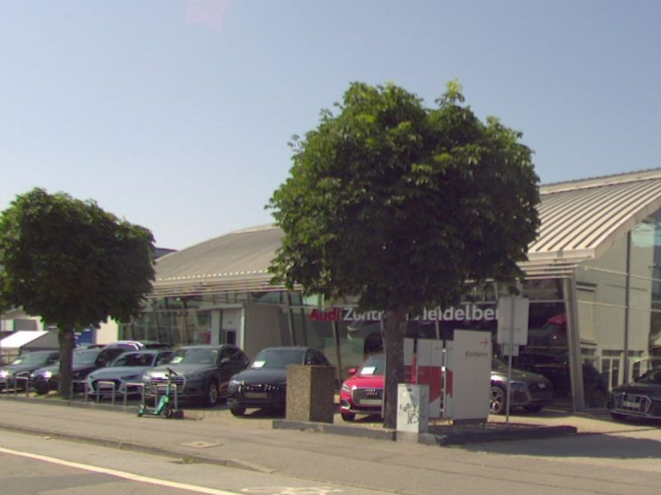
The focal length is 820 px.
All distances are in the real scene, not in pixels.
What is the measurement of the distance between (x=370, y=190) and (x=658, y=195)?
41.7ft

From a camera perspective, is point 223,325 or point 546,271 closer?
point 546,271

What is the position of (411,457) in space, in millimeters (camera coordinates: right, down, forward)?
(1288, 3223, 12662)

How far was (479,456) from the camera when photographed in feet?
41.6

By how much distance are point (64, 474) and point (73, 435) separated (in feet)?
19.8

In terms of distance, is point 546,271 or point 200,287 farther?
point 200,287

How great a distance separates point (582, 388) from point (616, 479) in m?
12.0

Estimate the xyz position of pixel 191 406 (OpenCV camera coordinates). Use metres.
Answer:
(-3.80, 4.31, 23.04)

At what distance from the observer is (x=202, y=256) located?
39.5 m

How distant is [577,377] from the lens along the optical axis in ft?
71.2

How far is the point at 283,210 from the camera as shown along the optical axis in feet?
53.4

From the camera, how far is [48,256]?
25.1m

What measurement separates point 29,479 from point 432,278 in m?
9.07

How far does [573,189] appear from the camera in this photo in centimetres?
2876

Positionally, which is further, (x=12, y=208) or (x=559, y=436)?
(x=12, y=208)

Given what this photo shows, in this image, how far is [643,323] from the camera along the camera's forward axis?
39.5 metres

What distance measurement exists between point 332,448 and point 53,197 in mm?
14945

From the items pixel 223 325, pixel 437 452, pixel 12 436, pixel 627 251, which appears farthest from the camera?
pixel 223 325

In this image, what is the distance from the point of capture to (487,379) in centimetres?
1508

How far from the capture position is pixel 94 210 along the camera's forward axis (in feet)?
86.8

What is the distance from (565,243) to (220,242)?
23.7 m

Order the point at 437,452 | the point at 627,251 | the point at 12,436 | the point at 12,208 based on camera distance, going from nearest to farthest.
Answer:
the point at 437,452
the point at 12,436
the point at 627,251
the point at 12,208

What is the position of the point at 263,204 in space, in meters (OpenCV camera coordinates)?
(-1.26, -0.78, 16.18)
